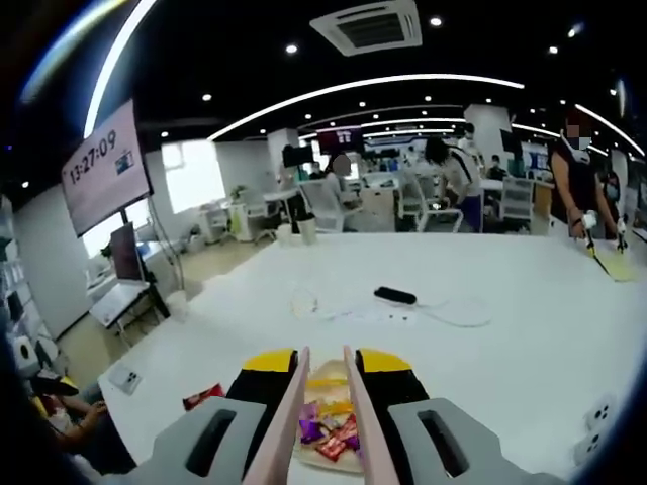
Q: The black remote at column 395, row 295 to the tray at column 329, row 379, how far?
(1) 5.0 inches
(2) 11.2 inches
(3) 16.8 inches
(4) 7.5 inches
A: 2
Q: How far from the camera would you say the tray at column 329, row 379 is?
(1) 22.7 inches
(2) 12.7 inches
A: 2
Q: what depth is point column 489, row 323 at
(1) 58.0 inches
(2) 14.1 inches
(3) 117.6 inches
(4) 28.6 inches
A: 2
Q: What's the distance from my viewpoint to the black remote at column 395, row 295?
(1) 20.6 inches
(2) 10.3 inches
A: 1
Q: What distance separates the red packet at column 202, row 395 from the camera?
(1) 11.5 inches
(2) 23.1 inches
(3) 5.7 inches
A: 1
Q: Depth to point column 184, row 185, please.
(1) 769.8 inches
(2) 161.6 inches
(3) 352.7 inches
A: 2
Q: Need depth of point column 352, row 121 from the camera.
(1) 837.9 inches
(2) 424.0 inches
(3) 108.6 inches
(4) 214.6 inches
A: 4
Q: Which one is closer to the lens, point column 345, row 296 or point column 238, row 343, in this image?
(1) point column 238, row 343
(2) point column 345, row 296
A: 1
